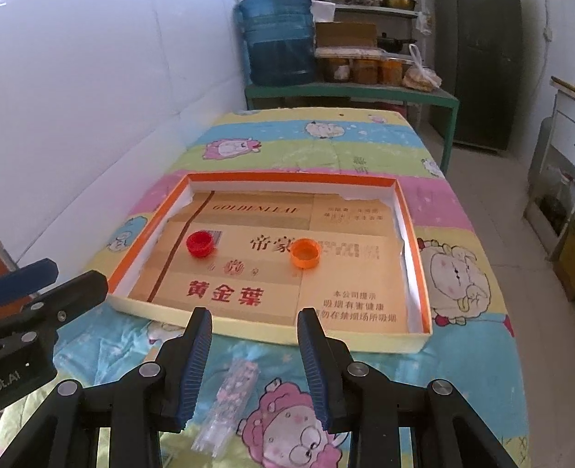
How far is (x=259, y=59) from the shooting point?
36.45 inches

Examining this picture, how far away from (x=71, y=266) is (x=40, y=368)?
0.295m

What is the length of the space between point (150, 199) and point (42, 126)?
216 millimetres

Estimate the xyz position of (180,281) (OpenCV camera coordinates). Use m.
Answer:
(-0.111, 0.050, 0.279)

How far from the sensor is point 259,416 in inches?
7.03

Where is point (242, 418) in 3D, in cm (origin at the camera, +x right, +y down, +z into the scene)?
(-3.0, 13.7, 17.7)

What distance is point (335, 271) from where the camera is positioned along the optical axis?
280mm

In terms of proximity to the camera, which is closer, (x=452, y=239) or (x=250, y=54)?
(x=452, y=239)

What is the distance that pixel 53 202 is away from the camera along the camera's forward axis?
10.06 inches

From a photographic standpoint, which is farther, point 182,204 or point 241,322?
point 182,204

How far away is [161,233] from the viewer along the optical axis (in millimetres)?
330

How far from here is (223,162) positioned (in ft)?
1.614

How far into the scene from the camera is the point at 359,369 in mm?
79

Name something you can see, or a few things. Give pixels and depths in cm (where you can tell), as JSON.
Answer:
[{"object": "bright cartoon cloth", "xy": [358, 148], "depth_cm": 51.0}, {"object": "red cap", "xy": [201, 243], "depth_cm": 31.2}, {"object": "orange cap", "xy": [304, 253], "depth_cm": 29.5}, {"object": "clear plastic packet", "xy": [225, 405]}]

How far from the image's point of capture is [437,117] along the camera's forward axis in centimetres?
193.2

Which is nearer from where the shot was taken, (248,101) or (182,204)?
(182,204)

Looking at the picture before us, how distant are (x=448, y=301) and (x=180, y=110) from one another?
589mm

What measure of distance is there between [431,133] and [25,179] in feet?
7.821
